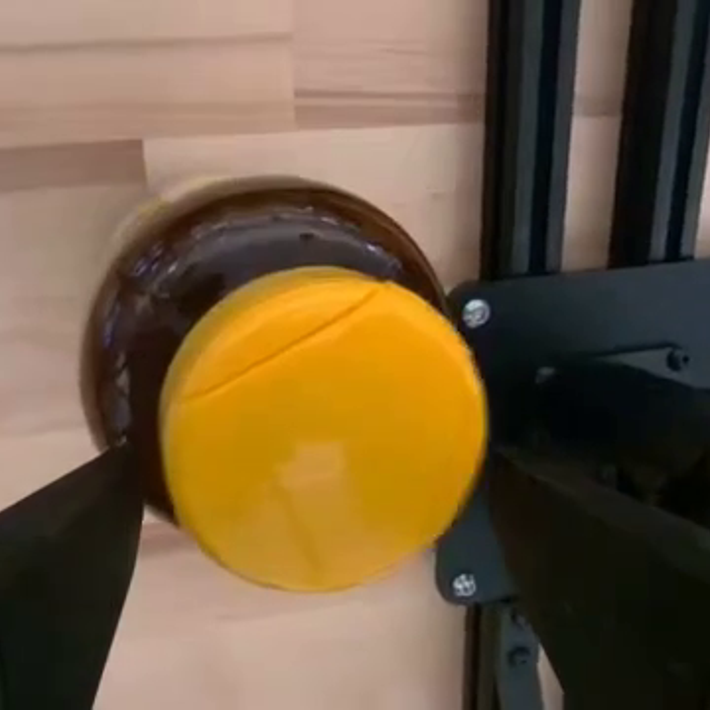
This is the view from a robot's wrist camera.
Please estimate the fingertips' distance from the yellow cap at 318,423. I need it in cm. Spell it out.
Two centimetres

